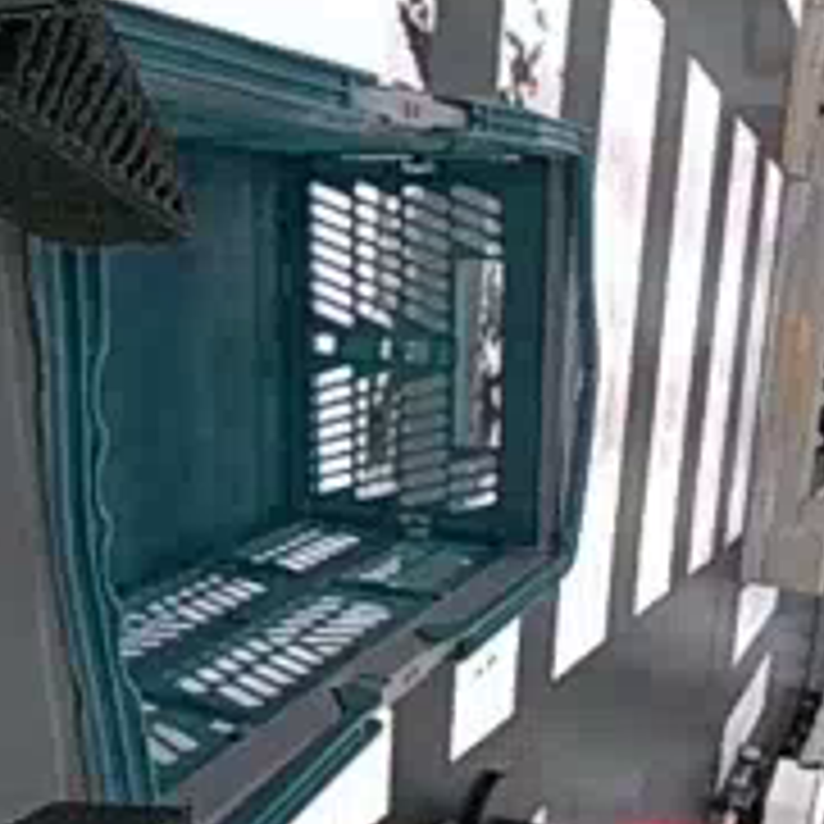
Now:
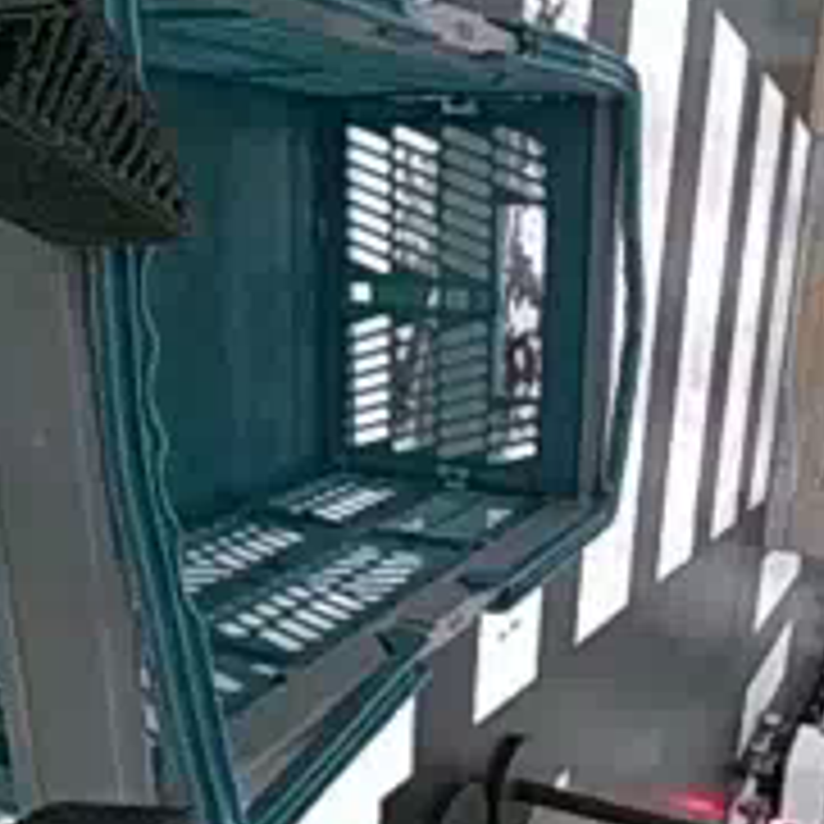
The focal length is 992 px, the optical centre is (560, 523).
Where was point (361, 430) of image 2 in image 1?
[325, 479]
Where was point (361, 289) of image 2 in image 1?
[325, 340]
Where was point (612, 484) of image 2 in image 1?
[570, 533]
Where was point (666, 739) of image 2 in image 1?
[646, 774]
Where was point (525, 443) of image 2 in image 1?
[485, 492]
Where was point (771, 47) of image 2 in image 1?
[743, 92]
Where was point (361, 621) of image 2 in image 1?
[320, 675]
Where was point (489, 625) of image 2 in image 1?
[465, 662]
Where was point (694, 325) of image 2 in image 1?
[668, 366]
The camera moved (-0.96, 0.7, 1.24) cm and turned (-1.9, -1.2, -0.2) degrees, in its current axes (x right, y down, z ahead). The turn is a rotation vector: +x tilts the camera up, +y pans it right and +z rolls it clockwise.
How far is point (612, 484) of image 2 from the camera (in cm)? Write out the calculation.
In image 1: (570, 533)
Lens distortion: small
With the camera's turn undone = (570, 533) rotated by (1.9, 1.2, 0.2) degrees = (591, 500)
Disparity in x = 591 − 612 = -21 px
Pixels from centre = 591 − 560 = 31 px
Depth = (focal length × move right − pixels from centre × move ahead) / disparity = (992 × (-0.96) − 31 × 1.24) / (-21) = (-952.32 − 38.44) / (-21) = -990.76 / (-21) = 47.2 cm
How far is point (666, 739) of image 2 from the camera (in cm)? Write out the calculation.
In image 1: (646, 774)
Lens distortion: small
With the camera's turn undone = (646, 774) rotated by (1.9, 1.2, 0.2) degrees = (665, 740)
Disparity in x = 665 − 666 = -1 px, too small to triangulate
Depth by eye ≈ 480.7 cm
